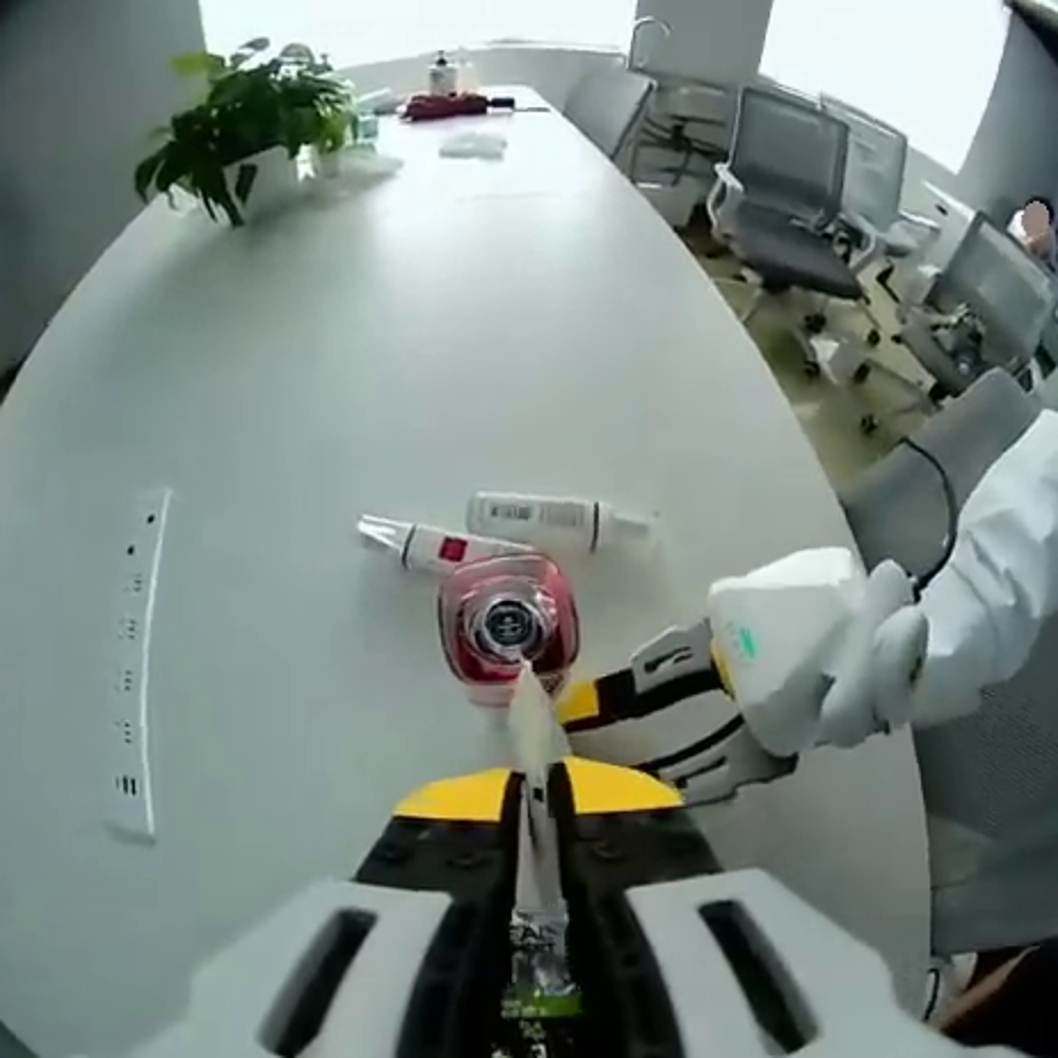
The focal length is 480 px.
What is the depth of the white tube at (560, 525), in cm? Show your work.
True span ≈ 11.8 cm
Endpoints: (466, 518), (648, 533)
Span in the image = √((648 − 466)² + (533 − 518)²) = 183 px
Distance from the camera = focal length × true span ÷ span in the image = 480 × 11.8 ÷ 183 = 31.0 cm
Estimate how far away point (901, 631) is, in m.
0.11
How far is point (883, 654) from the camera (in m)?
0.11
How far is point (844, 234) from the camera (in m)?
1.34
